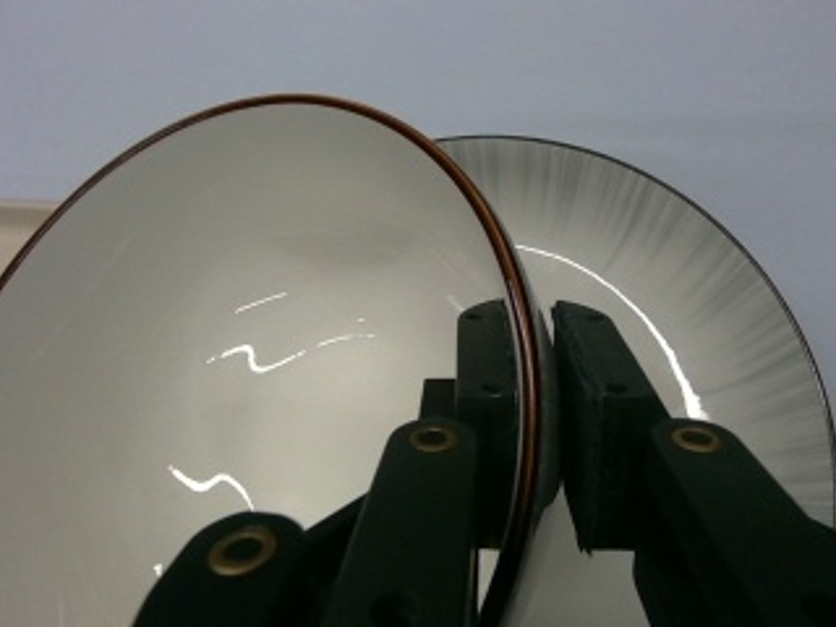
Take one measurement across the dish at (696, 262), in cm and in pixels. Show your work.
Actual size ≈ 12.3 cm
Opposite edges: (463, 139), (830, 422)
Apparent size = sqrt((830 - 463)^2 + (422 - 139)^2) = 463 px
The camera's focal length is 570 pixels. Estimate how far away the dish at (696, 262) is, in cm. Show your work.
Distance = focal length * actual size / apparent size = 570 * 12.3 / 463 = 15.1 cm
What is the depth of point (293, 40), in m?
0.254
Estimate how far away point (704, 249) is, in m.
0.151
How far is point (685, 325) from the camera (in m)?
0.158
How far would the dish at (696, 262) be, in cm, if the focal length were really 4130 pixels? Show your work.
Distance = focal length * actual size / apparent size = 4130 * 12.3 / 463 = 109.7 cm
